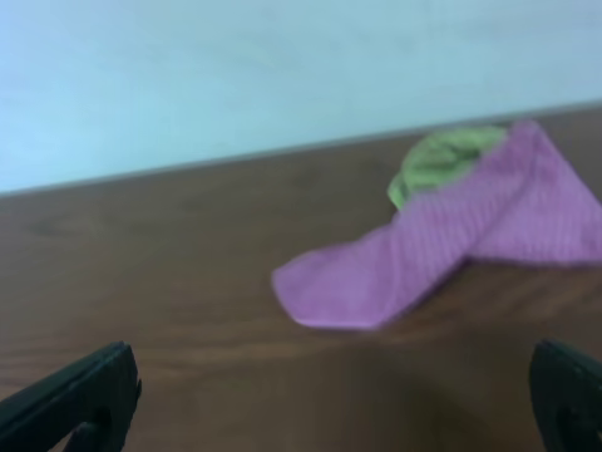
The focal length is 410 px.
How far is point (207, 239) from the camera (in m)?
0.437
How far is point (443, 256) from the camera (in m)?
0.337
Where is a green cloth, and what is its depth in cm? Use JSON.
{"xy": [444, 156], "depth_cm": 39.6}
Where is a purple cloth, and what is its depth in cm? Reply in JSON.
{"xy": [519, 214], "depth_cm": 35.4}
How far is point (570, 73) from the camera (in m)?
0.551
